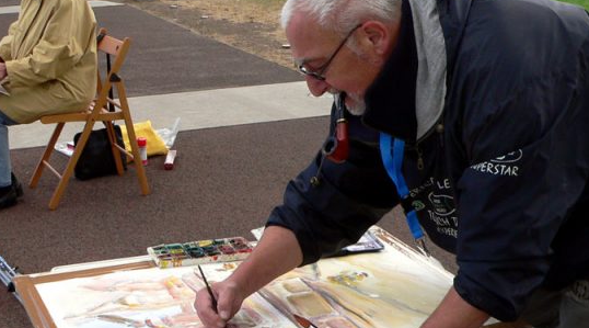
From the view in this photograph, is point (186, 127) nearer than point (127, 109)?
No

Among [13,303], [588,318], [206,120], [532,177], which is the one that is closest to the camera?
[532,177]

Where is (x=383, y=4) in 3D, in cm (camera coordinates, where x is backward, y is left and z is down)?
(-220, -19, -34)

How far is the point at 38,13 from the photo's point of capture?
578 cm

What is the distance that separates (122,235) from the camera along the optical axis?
5.50 m

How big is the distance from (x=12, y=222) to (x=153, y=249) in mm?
3039

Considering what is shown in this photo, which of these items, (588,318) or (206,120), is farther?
(206,120)

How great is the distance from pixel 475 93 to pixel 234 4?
43.8 ft

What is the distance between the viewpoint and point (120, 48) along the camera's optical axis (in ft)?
19.2

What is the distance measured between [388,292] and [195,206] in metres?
3.32

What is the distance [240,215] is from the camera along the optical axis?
18.9ft

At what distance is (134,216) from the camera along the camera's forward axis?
579 cm

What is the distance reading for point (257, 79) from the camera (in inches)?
377

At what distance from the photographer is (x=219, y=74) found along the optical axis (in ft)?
32.5

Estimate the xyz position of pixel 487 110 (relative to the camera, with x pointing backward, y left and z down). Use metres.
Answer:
(-2.09, -0.40, -0.11)

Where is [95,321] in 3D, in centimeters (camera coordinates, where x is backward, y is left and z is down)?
(-249, 50, 39)

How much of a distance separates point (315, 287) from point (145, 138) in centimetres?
420

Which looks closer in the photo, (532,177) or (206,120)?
(532,177)

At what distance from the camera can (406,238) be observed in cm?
545

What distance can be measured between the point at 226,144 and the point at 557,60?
524 centimetres

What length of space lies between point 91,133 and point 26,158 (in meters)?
0.84

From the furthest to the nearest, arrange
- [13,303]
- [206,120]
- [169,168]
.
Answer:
[206,120]
[169,168]
[13,303]

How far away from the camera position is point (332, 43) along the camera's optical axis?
2230 mm
